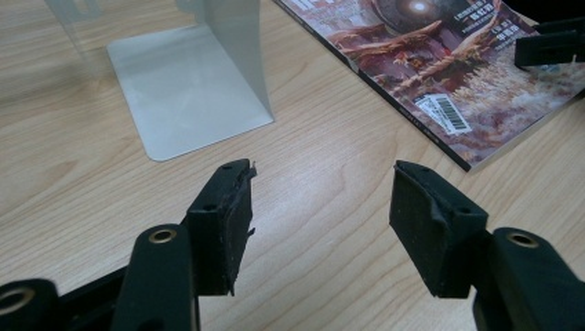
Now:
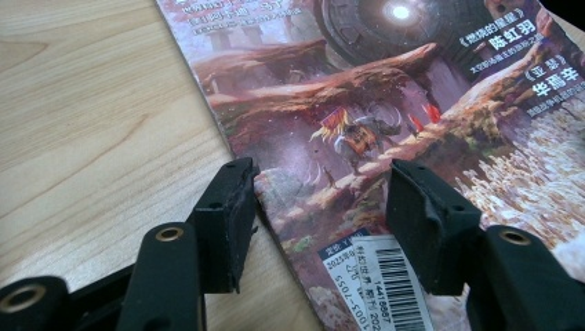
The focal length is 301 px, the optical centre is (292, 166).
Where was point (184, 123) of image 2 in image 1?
[328, 64]
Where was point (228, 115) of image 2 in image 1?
[352, 56]
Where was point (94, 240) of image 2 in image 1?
[305, 106]
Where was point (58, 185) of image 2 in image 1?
[282, 87]
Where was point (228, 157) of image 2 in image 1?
[354, 78]
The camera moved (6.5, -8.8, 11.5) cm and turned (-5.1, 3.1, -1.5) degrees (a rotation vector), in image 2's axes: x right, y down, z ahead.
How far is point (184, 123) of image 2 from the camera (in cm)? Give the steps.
Match in image 1: (328, 64)
Lens distortion: small
Corrected for the turn = (328, 64) rotated by (5.1, -3.1, 1.5) degrees = (316, 35)
Disparity in x = 316 − 184 = 132 px
Pixels from centre = 316 − 292 = 24 px
Depth = (focal length × move right − pixels from centre × move ahead) / disparity = (301 × 6.5 − 24 × 11.5) / 132 = (1956.5 − 276) / 132 = 1680.5 / 132 = 12.7 cm
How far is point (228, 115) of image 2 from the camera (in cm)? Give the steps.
Match in image 1: (352, 56)
Lens distortion: small
Corrected for the turn = (352, 56) rotated by (5.1, -3.1, 1.5) degrees = (340, 27)
Disparity in x = 340 − 228 = 112 px
Pixels from centre = 340 − 292 = 48 px
Depth = (focal length × move right − pixels from centre × move ahead) / disparity = (301 × 6.5 − 48 × 11.5) / 112 = (1956.5 − 552) / 112 = 1404.5 / 112 = 12.5 cm
